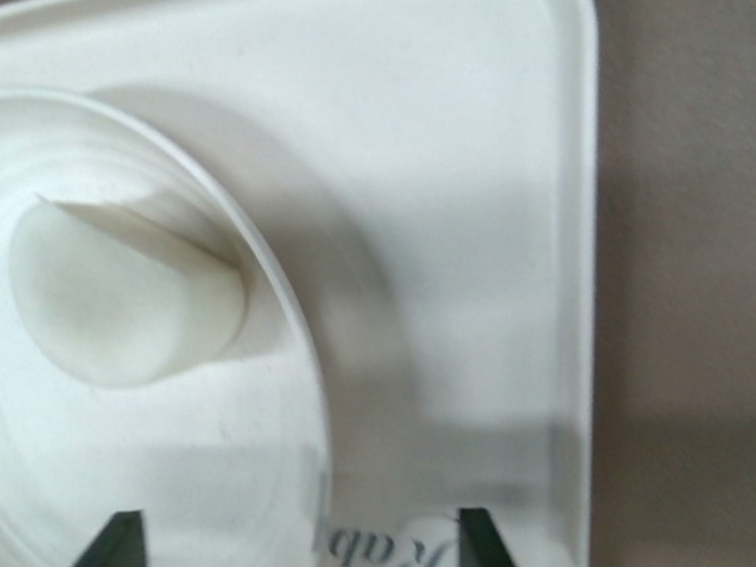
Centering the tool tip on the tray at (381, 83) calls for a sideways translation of 0.8 inches to the right.
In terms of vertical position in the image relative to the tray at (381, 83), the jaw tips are further down.
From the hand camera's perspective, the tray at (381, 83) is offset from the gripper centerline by 4.6 inches up.
